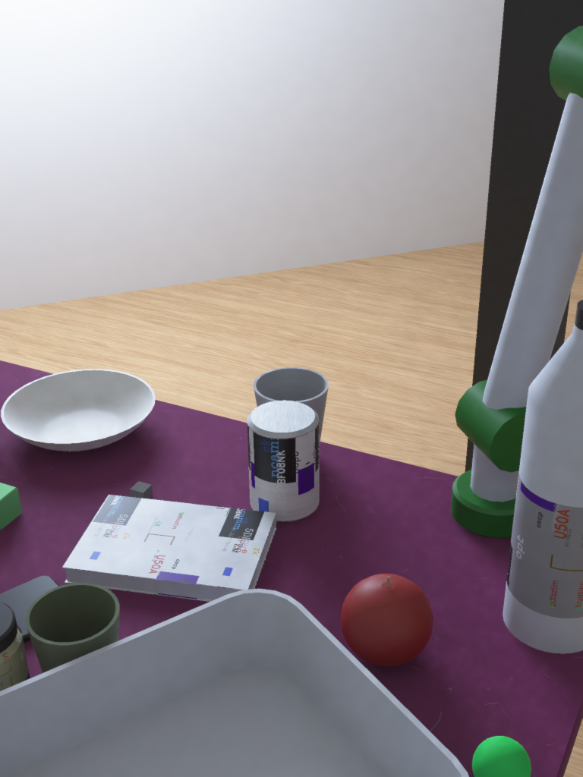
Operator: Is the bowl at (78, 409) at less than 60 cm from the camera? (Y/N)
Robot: N
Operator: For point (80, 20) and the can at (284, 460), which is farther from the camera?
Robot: point (80, 20)
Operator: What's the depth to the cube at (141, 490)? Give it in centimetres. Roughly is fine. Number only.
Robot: 107
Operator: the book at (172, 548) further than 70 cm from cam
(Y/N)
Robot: Y
